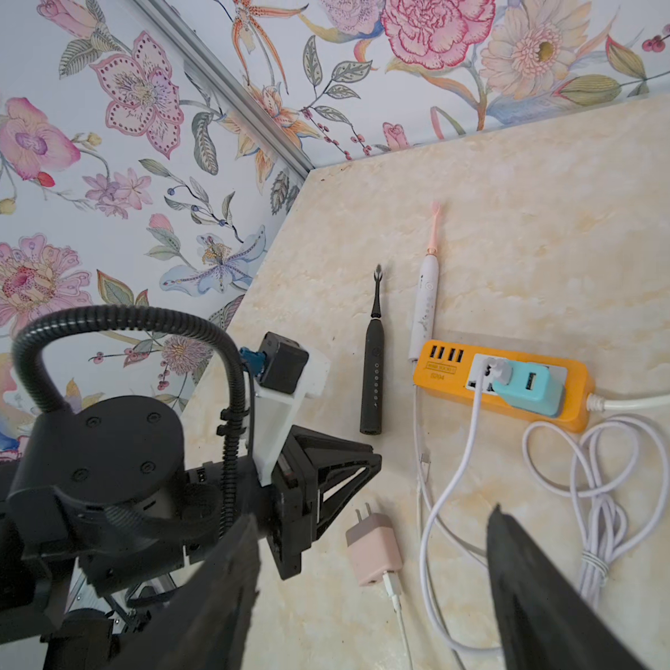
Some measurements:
Q: To centre the orange power strip near (445, 373) in view, should the wrist camera pan right or left?
A: Right.
Q: Measuring each object's horizontal distance from the right edge of the image, which is closer, the white electric toothbrush near (430, 267) or the teal adapter near (532, 392)?
A: The teal adapter.
Q: If you pull the orange power strip near (445, 373) toward the centre of the photo, on which side of it are you, right or left?
A: Left.
Q: If the robot pushed the black toothbrush near (373, 335) sideways toward the teal adapter near (532, 392), would it push to the right or left, as seen by the camera?
A: Right.
